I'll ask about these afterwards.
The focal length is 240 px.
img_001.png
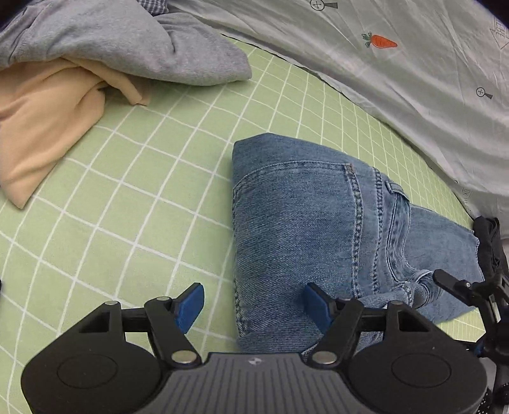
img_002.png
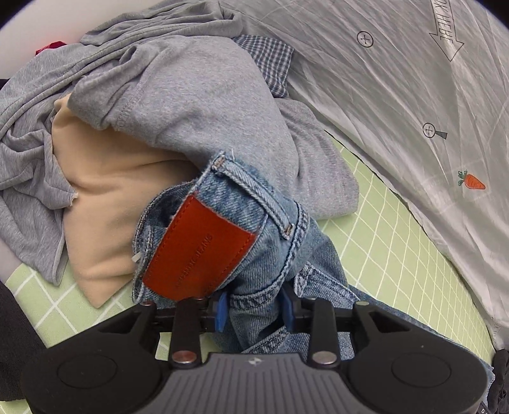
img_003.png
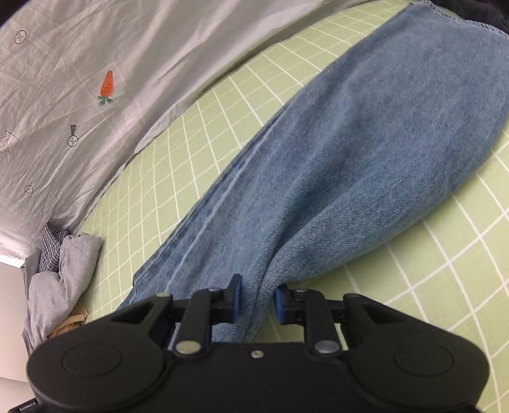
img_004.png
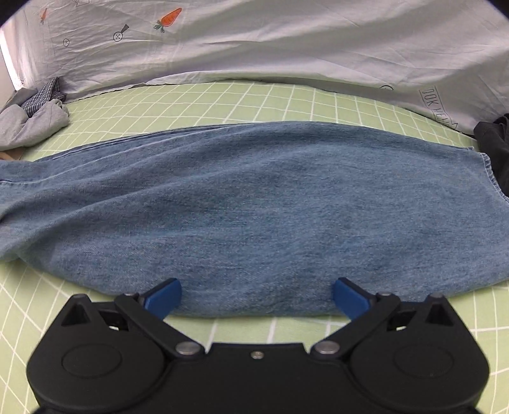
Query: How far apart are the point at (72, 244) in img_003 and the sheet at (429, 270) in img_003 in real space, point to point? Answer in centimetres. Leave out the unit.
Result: 56.1
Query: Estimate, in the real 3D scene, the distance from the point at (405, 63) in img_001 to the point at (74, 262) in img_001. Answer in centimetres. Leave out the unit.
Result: 60.5
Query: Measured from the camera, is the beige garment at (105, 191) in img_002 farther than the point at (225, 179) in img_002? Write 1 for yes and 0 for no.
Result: 1
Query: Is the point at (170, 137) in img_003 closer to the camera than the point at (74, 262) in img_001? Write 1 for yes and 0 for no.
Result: 0
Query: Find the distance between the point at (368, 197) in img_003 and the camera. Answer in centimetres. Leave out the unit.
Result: 13.3
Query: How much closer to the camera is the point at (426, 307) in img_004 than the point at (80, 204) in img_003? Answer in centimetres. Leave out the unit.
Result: 40.8
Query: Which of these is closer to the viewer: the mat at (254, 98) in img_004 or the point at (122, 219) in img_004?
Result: point at (122, 219) in img_004
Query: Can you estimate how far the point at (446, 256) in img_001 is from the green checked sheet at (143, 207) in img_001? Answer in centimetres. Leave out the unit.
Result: 53.1
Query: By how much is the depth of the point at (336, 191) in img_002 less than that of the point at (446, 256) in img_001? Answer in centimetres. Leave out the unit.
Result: 10.3
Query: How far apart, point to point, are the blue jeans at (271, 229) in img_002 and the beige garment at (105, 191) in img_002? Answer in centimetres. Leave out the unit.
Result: 12.8
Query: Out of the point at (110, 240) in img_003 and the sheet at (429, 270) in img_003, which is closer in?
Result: sheet at (429, 270) in img_003
